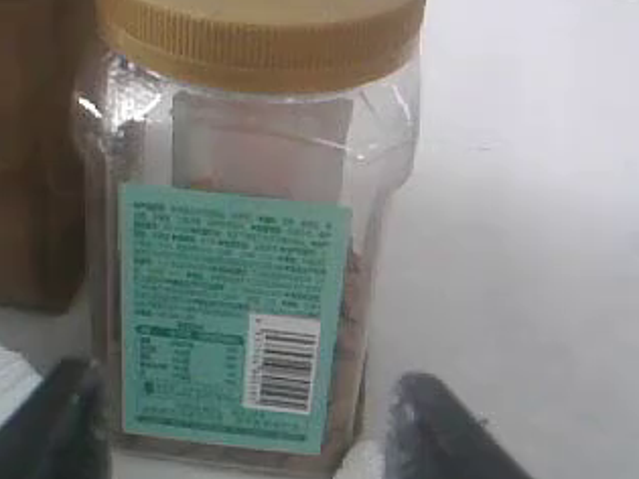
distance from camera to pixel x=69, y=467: 4 inches
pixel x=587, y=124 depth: 21 inches
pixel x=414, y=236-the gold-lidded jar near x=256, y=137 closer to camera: the gold-lidded jar near x=256, y=137
